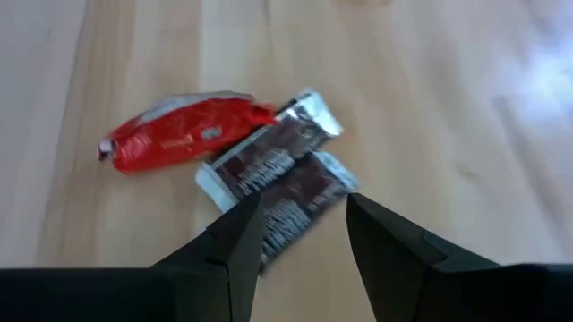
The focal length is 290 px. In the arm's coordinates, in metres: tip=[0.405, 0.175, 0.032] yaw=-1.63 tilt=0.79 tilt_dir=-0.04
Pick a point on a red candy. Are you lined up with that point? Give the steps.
Red candy: pixel (179, 134)
Going straight down, the gripper lands at: (308, 227)
Error right in the picture ≈ -0.063 m
Error up in the picture ≈ 0.042 m
Picture right, in the arm's axes = (cos(yaw), sin(yaw)) = (cos(-1.63), sin(-1.63)) = (-0.059, -0.998)
Picture up, in the arm's axes = (-sin(yaw), cos(yaw)) = (0.998, -0.059)
Move = error right × picture right + error up × picture up = -0.063 × (-0.059, -0.998) + 0.042 × (0.998, -0.059) = (0.046, 0.060) m
New position = tip + move = (0.405, 0.175) + (0.046, 0.060) = (0.451, 0.235) m
Length of the move = √(0.046² + 0.060²) = 0.076 m
Lined up (within 0.02 m)? 0.076 ≥ 0.02, so no
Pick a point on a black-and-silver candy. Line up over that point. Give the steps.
Black-and-silver candy: pixel (272, 174)
Going straight down, the gripper lands at: (308, 227)
Error right in the picture ≈ -0.018 m
Error up in the picture ≈ 0.025 m
Picture right, in the arm's axes = (cos(yaw), sin(yaw)) = (cos(-1.63), sin(-1.63)) = (-0.059, -0.998)
Picture up, in the arm's axes = (-sin(yaw), cos(yaw)) = (0.998, -0.059)
Move = error right × picture right + error up × picture up = -0.018 × (-0.059, -0.998) + 0.025 × (0.998, -0.059) = (0.026, 0.016) m
New position = tip + move = (0.405, 0.175) + (0.026, 0.016) = (0.431, 0.191) m
Length of the move = √(0.026² + 0.016²) = 0.031 m
Lined up before moving (within 0.02 m)? 0.031 ≥ 0.02, so no
